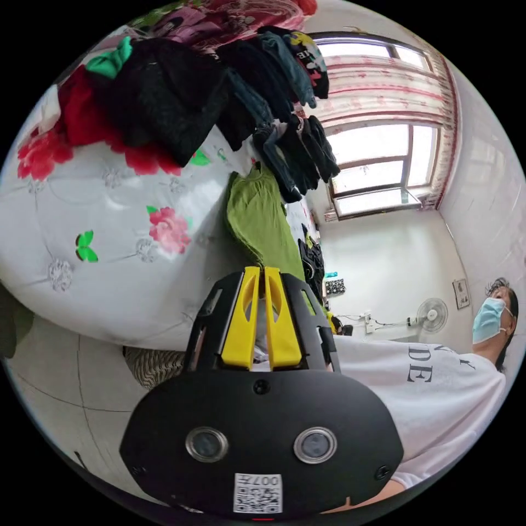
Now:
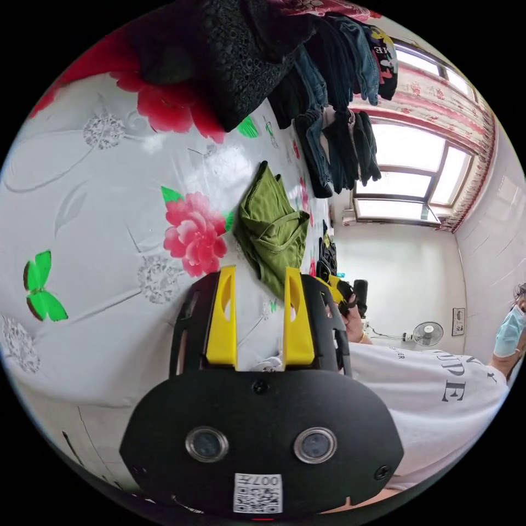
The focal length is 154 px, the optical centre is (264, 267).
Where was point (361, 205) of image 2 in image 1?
[341, 203]
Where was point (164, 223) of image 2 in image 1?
[149, 224]
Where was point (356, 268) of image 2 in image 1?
[348, 264]
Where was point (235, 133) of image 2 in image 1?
[189, 166]
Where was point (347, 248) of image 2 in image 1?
[336, 247]
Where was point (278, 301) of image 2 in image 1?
hidden
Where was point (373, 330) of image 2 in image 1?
[376, 321]
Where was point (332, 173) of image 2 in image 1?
[294, 178]
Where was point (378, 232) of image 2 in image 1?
[362, 226]
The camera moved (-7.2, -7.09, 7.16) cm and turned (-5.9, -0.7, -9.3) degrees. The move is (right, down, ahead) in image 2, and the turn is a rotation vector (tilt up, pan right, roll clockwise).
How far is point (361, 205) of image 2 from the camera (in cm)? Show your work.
In image 1: (341, 203)
Lens distortion: too large to triangulate
Depth ≈ 208.5 cm
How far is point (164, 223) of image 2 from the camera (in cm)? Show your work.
In image 1: (149, 224)
Lens distortion: too large to triangulate
Depth ≈ 10.0 cm
